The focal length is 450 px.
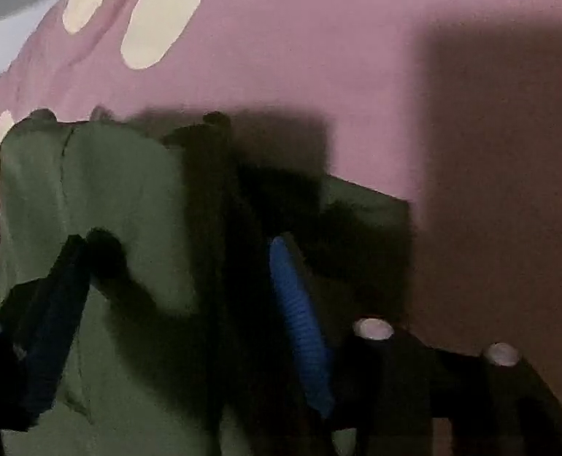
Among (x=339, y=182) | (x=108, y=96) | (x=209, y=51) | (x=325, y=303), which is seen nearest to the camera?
(x=325, y=303)

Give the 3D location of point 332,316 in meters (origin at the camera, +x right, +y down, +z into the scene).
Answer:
(0.011, 0.019, 0.094)

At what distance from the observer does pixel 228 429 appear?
11.6 cm

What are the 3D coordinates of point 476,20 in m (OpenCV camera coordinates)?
(0.062, -0.057, 0.115)

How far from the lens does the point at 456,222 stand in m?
0.117

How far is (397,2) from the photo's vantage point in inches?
5.37

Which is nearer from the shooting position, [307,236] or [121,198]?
[121,198]

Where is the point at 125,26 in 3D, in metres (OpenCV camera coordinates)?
(-0.110, -0.145, 0.286)

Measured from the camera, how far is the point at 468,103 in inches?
4.60

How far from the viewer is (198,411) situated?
0.376 ft

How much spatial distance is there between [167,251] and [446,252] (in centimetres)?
7.6

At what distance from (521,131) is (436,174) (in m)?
0.028

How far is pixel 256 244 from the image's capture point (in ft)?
0.454

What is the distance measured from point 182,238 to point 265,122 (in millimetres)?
78

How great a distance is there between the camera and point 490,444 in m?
0.066

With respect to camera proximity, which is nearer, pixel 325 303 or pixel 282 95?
pixel 325 303

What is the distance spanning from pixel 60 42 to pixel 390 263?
0.422 m

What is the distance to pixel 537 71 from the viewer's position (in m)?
0.102

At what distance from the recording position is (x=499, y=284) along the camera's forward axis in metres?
0.106

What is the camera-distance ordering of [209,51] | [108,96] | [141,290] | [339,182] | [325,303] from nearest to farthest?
1. [325,303]
2. [141,290]
3. [339,182]
4. [209,51]
5. [108,96]

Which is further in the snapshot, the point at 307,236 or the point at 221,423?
the point at 307,236

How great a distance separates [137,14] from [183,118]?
0.122 metres

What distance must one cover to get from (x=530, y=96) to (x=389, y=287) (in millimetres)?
66
